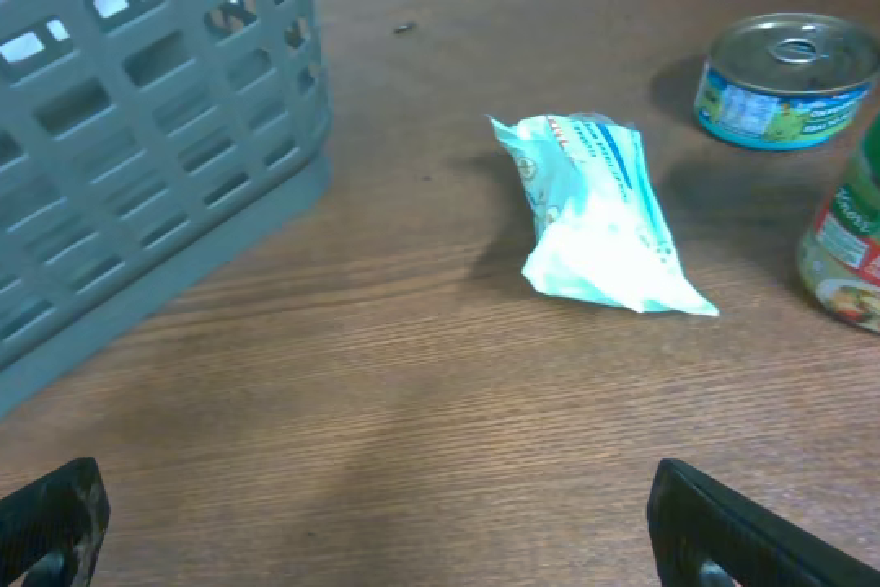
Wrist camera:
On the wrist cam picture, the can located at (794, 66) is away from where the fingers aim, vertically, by 7 centimeters up.
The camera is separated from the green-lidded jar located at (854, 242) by 19 centimeters.
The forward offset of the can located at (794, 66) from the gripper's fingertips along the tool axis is 22 centimeters.
